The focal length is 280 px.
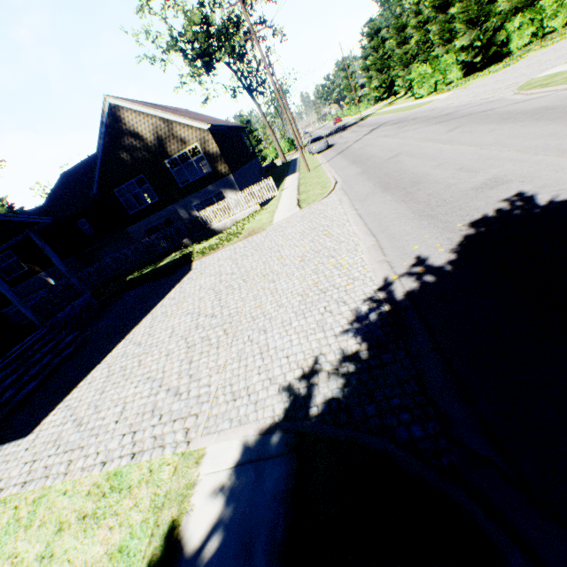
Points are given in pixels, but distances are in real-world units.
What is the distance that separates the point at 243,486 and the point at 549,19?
4528 cm

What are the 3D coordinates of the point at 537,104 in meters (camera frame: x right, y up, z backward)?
(9.41, 6.62, -10.52)

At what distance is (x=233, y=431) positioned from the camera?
3814mm

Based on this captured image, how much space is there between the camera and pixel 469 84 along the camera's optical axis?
2392 cm

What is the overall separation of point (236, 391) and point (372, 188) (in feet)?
30.2

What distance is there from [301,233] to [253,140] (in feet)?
179

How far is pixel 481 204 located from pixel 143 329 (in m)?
9.72

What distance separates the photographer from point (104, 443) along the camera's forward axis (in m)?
5.01

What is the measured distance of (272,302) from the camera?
6.57 m

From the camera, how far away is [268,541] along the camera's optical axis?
2.57m

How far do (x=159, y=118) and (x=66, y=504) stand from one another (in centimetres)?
2201

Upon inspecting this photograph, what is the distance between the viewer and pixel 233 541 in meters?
2.70

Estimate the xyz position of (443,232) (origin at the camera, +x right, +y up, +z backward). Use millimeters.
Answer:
(3301, 1051, -5852)

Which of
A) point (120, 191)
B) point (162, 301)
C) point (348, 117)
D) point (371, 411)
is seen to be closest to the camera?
point (371, 411)

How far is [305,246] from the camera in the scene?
8.55 meters

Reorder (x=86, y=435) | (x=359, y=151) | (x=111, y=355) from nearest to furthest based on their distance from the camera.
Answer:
(x=86, y=435)
(x=111, y=355)
(x=359, y=151)

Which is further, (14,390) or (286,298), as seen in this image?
(14,390)

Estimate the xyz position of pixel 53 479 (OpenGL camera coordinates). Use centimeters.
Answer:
(-388, -331, -479)

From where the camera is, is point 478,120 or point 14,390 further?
point 478,120

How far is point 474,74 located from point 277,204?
2741 centimetres

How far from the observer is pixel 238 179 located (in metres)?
22.5

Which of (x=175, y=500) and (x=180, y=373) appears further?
(x=180, y=373)

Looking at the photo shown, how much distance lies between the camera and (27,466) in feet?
17.9
